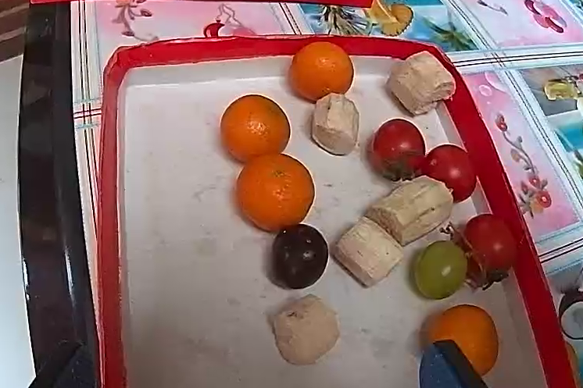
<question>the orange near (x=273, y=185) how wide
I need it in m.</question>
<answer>It measures about 0.036 m.</answer>
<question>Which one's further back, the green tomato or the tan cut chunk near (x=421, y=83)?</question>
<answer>The tan cut chunk is deeper.</answer>
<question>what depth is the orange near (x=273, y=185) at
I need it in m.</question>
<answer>Somewhere near 0.215 m.</answer>
